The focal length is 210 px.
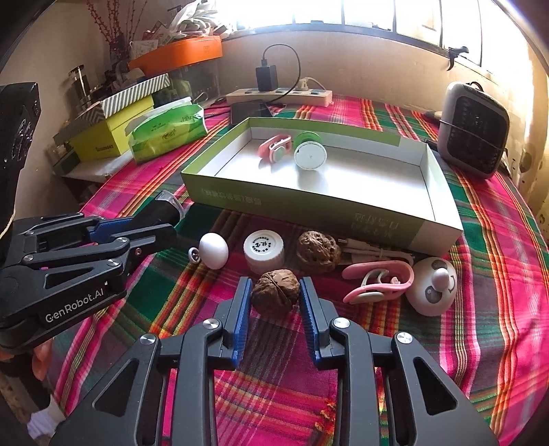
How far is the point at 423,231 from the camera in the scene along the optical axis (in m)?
0.121

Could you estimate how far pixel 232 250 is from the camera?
0.161 m

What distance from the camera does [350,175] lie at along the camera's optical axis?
0.208 metres

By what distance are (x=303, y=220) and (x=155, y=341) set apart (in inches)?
5.05

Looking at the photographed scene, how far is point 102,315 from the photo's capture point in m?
0.125

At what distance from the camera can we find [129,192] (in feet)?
0.780

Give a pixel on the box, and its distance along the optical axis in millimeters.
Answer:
(343, 178), 205 millimeters

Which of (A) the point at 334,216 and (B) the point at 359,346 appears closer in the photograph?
(B) the point at 359,346

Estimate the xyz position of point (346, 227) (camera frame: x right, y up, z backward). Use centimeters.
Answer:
(5.3, 0.2, -14.7)

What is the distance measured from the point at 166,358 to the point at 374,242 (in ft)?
0.486

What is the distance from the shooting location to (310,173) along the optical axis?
0.710 ft

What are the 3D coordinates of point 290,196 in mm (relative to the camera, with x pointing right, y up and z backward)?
(12, 24, -147)

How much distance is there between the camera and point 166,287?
0.143 m

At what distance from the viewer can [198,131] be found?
0.303 m

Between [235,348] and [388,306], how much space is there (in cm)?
10.3

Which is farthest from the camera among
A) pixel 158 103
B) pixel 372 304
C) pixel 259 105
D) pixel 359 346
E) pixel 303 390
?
pixel 158 103

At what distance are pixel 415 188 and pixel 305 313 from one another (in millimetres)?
188

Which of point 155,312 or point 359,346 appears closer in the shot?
point 359,346
